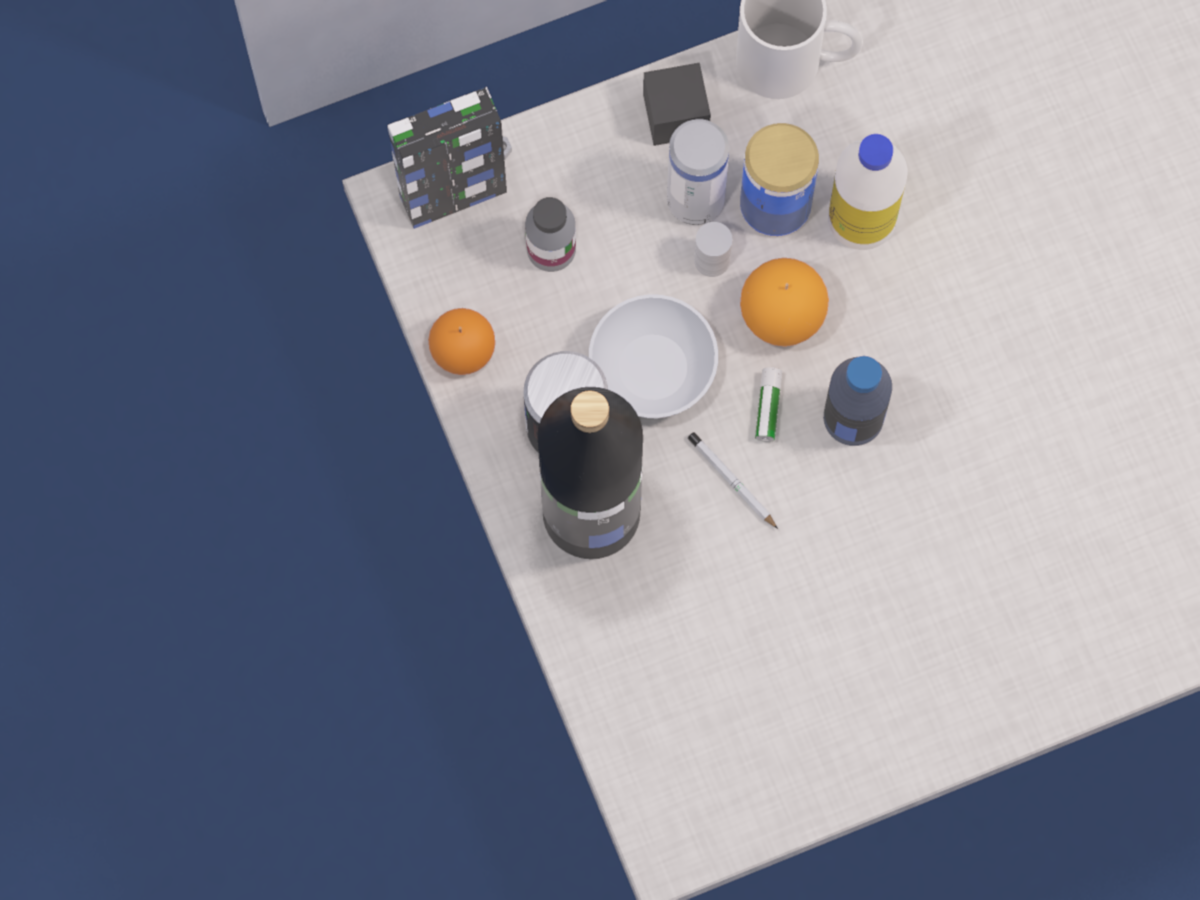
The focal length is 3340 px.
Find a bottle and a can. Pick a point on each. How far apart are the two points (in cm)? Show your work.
Bottle: pixel (867, 192), depth ≈ 294.1 cm
Can: pixel (778, 179), depth ≈ 295.2 cm
Offset across the image ≈ 7.9 cm
Depth offset = 295.2 − 294.1 = 1.1 cm
Total distance = √(offset across the image² + depth offset²) = √(7.9² + 1.1²) = 8.0 cm
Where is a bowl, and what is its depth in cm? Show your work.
Pixel: (656, 354)
Opposite edges: (610, 311), (702, 394)
Size in pixels = √((702 − 610)² + (394 − 311)²) = 124 px
Real size ≈ 11.2 cm
Distance = focal length × real size ÷ size in pixels = 3340 × 11.2 ÷ 124 = 301.7 cm
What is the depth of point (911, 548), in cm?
298.2
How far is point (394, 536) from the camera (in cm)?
364.9
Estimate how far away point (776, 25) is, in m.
3.12
